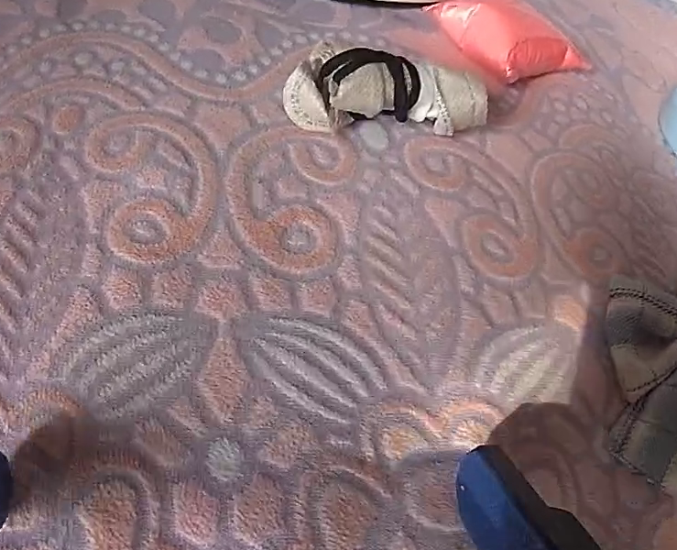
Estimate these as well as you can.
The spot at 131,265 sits 13.3 cm from the camera.
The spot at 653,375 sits 13.9 cm from the camera.
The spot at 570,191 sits 18.5 cm from the camera.
